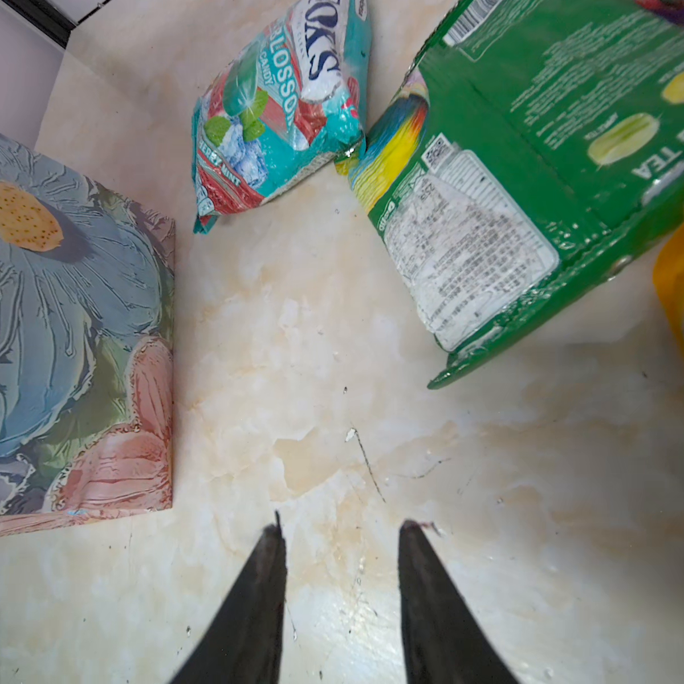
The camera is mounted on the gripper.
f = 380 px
Query: How far is the yellow-green snack at (622, 141) laterally from where the fingertips are (cm)? No need to be exact. Format: JSON Positive means right.
Result: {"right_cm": 9}
Query: Estimate the sideways and vertical offset of the green pouch at (561, 108) from the gripper's line of sight. Answer in cm. No need to be exact. Format: JSON Positive means right and up.
Result: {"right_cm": 8, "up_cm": 9}
Query: What forward advance puts the fingertips level with the green pouch at (561, 108) (cm)? No need to be exact. Format: JSON
Result: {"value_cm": 9}
Query: Determine the axial distance between the fingertips and the yellow-green snack at (622, 141). Answer in cm. No need to be exact. Format: JSON
Result: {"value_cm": 7}
